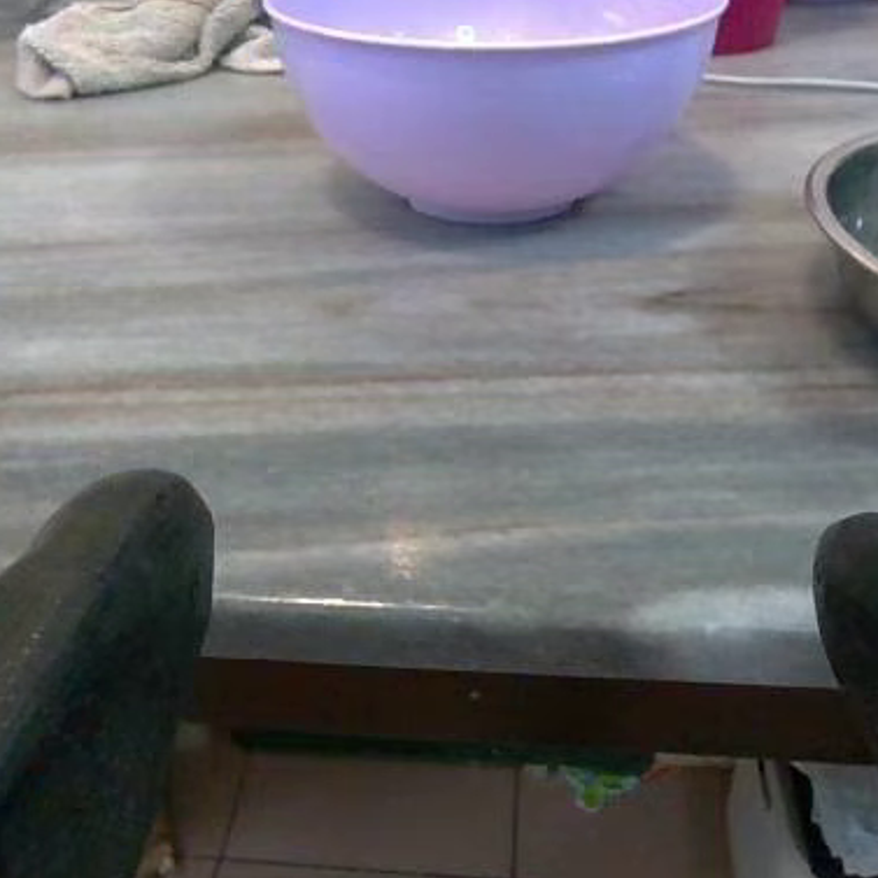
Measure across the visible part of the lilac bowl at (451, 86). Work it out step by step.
Real span ≈ 11.5 cm
Edge pixels: (294, 86), (697, 86)
Span in pixels = 697 - 294 = 403 px
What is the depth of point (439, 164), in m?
0.265
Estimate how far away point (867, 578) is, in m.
0.090
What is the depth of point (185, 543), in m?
0.092
